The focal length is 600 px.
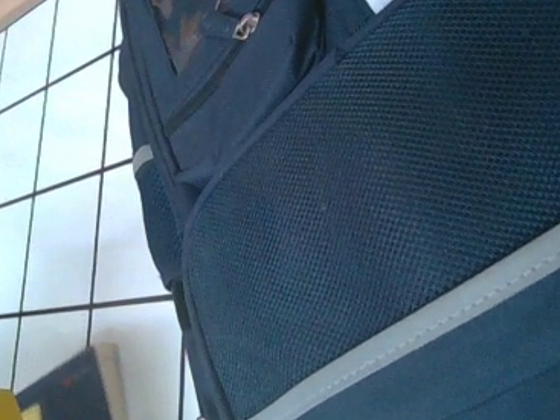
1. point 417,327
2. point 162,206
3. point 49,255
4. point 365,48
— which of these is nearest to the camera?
point 417,327

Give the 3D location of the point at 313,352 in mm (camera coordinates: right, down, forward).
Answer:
(11, 47, 202)

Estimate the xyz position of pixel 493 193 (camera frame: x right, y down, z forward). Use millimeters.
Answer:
(60, -5, 167)

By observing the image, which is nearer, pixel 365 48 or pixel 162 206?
pixel 365 48

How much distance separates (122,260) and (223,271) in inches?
7.52

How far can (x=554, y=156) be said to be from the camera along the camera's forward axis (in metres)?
0.155

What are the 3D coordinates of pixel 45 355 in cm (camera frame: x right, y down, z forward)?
(-17.5, 10.8, 45.5)

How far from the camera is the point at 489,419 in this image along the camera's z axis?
6.10 inches

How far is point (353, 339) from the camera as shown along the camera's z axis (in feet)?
0.628

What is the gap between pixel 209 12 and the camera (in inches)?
11.47

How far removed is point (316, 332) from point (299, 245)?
0.103 feet

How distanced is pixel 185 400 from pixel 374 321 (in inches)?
7.69

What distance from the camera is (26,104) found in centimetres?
56.3

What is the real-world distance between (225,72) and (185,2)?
0.212 feet

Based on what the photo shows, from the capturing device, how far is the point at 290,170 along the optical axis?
224 mm

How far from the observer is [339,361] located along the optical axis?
19.1 cm

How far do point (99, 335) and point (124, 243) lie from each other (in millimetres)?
64

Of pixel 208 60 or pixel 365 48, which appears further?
pixel 208 60

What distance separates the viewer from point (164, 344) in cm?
36.9

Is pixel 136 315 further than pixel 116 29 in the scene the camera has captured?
No

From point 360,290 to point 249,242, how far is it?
57mm

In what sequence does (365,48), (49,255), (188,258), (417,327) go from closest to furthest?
1. (417,327)
2. (365,48)
3. (188,258)
4. (49,255)

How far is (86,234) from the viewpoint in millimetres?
450
